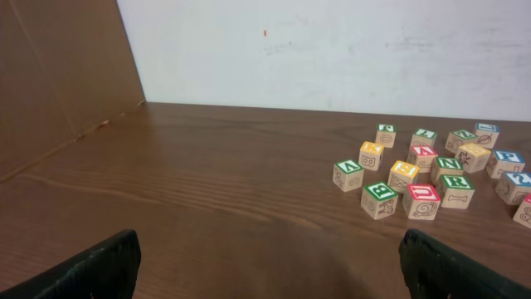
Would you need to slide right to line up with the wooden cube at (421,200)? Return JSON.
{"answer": true}
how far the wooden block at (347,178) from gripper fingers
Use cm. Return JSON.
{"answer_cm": 28.5}
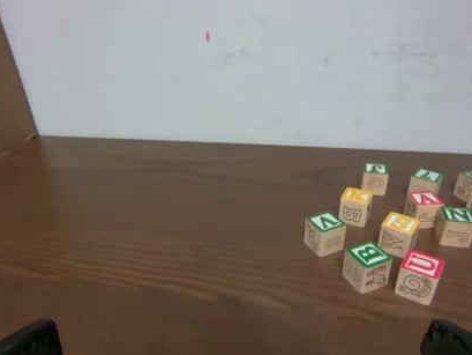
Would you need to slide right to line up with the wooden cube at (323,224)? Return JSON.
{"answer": true}
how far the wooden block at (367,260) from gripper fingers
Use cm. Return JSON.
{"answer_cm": 25.3}
